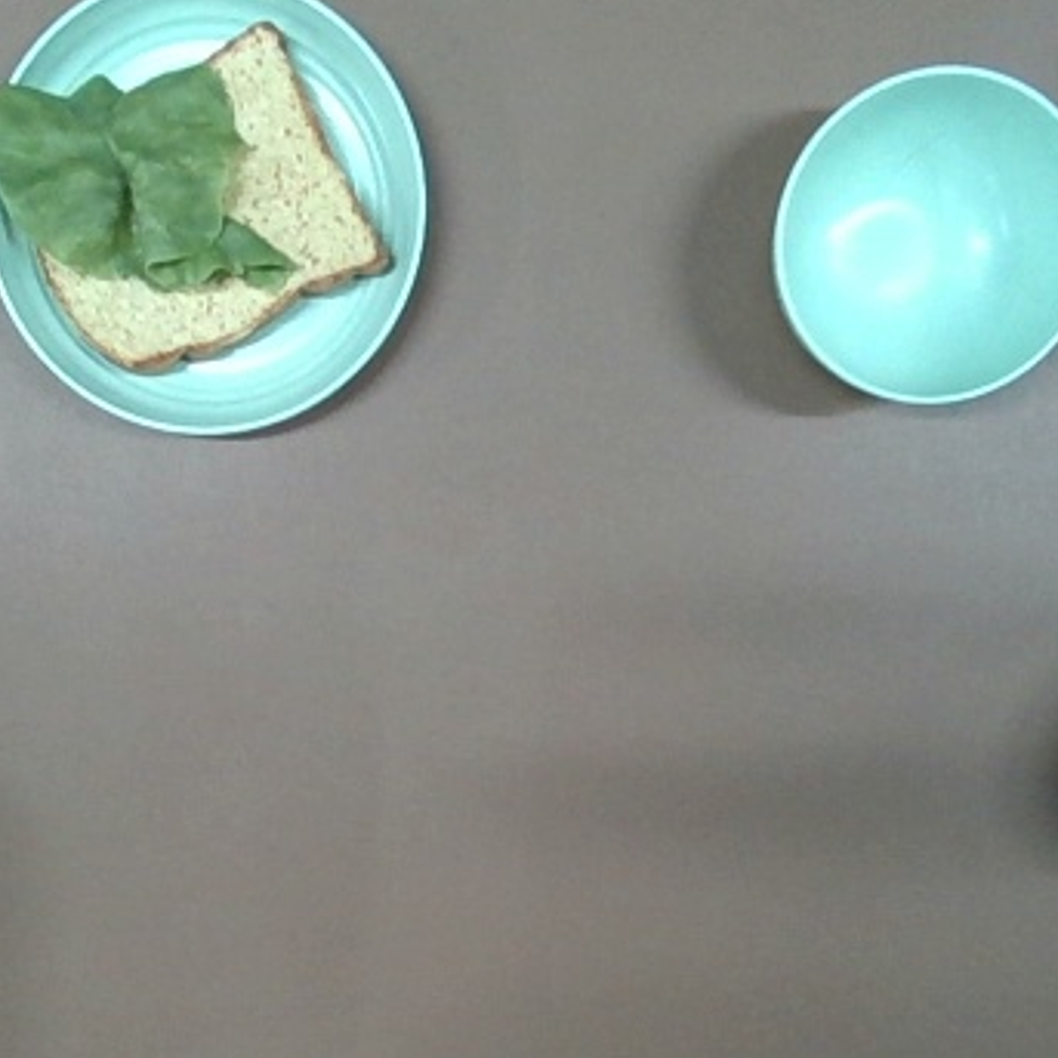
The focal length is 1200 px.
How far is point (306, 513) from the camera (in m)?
0.575
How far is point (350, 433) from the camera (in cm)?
56.8
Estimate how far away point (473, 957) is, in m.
0.611
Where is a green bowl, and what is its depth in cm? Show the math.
Pixel: (942, 208)
Edge pixels: (826, 123), (1051, 348)
Size in the image = sqrt((1051 - 826)^2 + (348 - 123)^2) = 318 px
Real size: about 13.6 cm
Distance = focal length * real size / size in the image = 1200 * 13.6 / 318 = 51.3 cm
